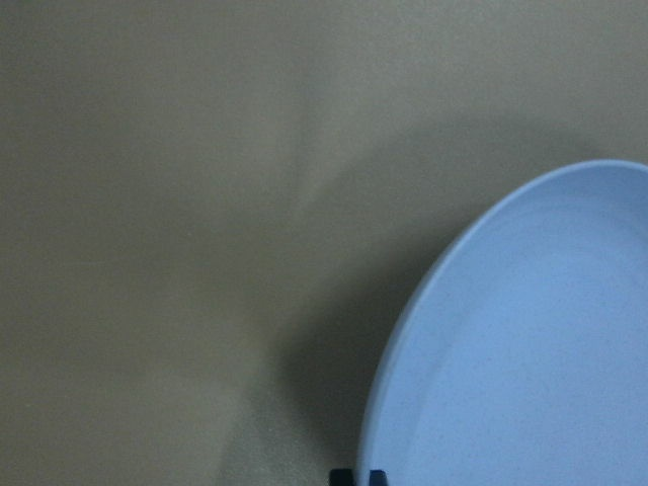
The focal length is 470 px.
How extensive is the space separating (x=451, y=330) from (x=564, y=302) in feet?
0.196

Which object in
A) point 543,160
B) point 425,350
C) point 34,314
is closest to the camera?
point 34,314

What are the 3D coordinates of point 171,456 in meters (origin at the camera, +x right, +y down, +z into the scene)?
(-0.058, 0.080, 0.178)

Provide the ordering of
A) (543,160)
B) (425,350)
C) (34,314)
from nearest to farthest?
(34,314) < (425,350) < (543,160)

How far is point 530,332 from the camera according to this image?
0.202 meters

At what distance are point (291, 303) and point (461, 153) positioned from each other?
95mm

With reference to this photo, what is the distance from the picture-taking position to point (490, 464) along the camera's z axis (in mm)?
194

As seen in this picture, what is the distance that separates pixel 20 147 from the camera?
156mm

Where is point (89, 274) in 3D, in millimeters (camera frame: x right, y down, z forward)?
(-82, 10, 165)

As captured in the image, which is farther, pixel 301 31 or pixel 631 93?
pixel 631 93

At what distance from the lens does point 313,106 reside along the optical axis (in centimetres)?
18.1

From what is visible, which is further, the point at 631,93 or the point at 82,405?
the point at 631,93

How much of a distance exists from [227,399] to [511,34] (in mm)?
192

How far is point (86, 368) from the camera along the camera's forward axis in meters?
0.167

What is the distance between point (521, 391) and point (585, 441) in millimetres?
43

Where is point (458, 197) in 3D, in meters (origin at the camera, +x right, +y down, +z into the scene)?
(0.057, -0.020, 0.201)

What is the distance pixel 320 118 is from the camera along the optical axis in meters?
0.182

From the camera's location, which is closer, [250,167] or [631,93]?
[250,167]

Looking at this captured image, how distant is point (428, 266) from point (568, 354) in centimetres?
7.6

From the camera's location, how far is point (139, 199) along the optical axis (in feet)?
0.549

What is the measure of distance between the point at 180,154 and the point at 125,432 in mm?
104

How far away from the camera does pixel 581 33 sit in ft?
0.693

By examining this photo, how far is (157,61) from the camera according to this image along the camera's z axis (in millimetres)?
165
